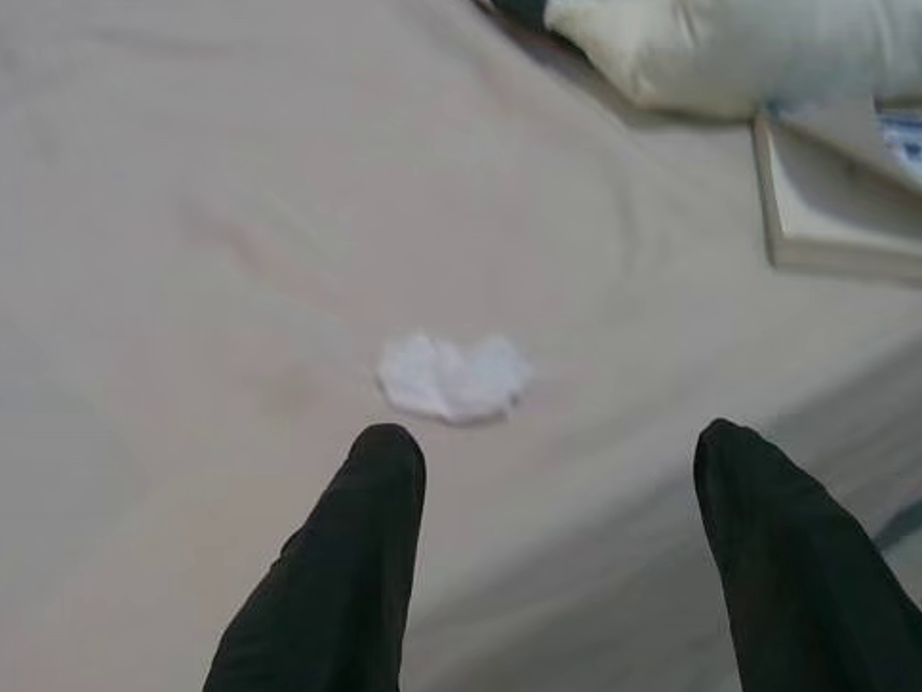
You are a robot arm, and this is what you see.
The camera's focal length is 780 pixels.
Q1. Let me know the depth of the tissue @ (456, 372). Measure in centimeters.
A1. Around 37.1 cm.

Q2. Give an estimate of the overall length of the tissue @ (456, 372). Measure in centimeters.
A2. It measures roughly 7.2 cm.

